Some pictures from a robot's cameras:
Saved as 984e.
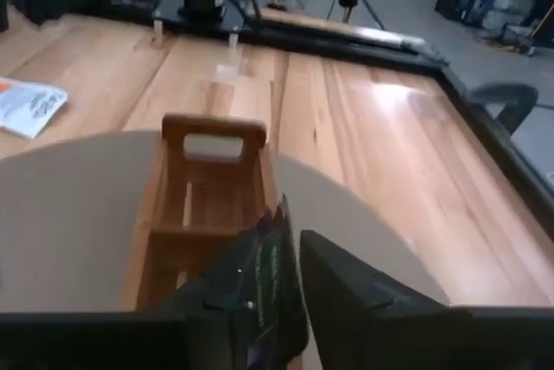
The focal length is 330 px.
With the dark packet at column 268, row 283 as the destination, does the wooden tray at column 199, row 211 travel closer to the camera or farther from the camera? closer
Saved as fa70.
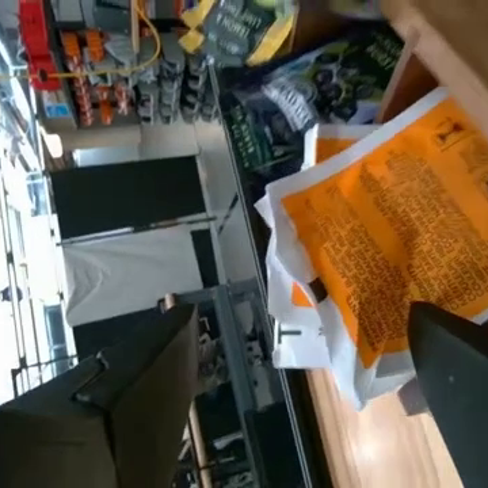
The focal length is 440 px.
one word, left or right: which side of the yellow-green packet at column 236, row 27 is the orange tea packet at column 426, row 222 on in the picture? right
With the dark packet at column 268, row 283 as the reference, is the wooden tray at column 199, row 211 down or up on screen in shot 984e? up
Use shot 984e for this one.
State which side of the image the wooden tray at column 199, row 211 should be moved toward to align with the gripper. right
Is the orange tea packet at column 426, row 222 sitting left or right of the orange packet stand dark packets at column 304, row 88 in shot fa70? right
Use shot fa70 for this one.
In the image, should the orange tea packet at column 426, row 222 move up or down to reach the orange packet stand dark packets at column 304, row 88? up
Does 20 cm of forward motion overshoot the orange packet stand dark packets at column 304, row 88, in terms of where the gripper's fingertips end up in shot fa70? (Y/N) Y
